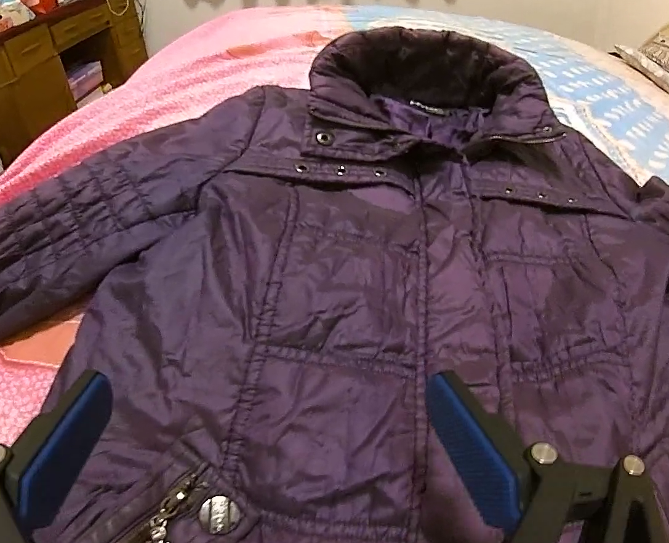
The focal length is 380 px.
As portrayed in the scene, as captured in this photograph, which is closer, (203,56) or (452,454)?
(452,454)

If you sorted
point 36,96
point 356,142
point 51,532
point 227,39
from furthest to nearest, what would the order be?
point 36,96 → point 227,39 → point 356,142 → point 51,532

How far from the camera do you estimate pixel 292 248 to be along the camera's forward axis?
18.1cm

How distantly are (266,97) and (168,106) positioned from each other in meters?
0.133

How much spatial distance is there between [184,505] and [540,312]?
17.4 centimetres

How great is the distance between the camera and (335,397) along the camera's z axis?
13.8 cm

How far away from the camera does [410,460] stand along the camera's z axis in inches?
4.86

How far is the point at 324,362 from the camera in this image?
0.147m

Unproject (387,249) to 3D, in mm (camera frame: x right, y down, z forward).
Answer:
(27, -11, 193)

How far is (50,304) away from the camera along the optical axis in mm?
167

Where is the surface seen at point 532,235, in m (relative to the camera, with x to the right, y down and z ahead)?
(0.120, -0.020, 0.205)

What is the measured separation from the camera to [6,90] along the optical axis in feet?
2.671

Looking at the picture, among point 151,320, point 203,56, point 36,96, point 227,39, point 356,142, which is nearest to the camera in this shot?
point 151,320

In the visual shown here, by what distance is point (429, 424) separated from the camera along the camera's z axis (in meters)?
0.133

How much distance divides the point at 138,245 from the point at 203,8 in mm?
1933

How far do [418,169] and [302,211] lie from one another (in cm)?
10.2

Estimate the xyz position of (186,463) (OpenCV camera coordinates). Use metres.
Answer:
(-0.052, 0.072, 0.120)

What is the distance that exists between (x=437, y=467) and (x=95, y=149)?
36.3 cm

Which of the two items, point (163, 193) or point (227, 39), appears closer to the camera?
point (163, 193)

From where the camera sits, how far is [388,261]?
18.7cm

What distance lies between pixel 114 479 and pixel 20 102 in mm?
1382

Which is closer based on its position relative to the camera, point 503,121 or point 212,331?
point 212,331

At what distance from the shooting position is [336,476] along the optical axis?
119 millimetres
